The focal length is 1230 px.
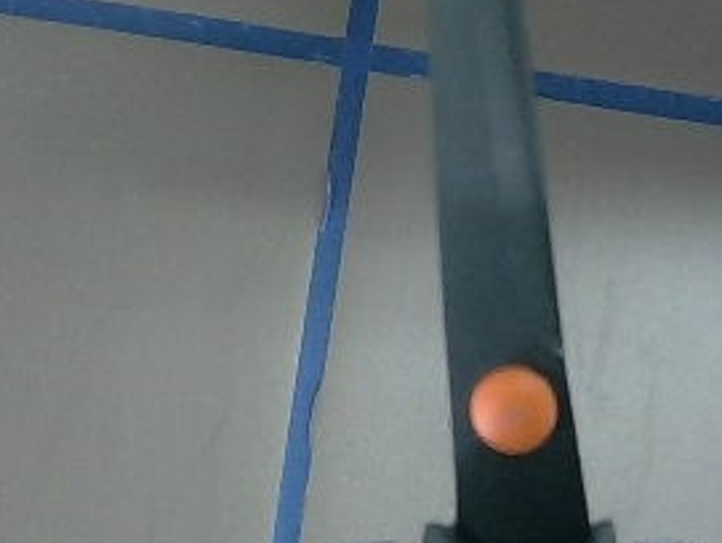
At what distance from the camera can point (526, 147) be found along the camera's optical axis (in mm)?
151

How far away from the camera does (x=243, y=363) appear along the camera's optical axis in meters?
0.46

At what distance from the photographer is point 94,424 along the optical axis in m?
0.47

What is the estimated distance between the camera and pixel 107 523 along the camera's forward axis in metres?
0.47

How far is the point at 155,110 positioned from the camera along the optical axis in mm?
442

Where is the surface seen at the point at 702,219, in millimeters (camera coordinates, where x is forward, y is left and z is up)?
(450, -126, 19)

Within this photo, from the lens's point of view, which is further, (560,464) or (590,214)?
(590,214)

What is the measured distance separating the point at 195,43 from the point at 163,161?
44mm

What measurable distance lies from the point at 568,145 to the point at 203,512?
19.3 cm

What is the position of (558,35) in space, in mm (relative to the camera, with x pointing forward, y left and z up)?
(436, -71, 85)

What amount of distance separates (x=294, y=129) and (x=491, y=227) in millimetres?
300

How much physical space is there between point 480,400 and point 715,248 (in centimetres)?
32.8

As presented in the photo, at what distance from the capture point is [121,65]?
43.8cm

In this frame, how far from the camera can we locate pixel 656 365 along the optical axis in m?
0.46

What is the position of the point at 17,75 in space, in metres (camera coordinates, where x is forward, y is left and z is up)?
(0.439, 0.122, 0.070)

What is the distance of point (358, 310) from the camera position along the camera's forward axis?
1.500ft

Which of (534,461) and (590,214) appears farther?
(590,214)

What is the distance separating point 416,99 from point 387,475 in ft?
0.47

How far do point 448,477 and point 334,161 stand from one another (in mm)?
128

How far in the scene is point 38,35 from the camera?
436mm
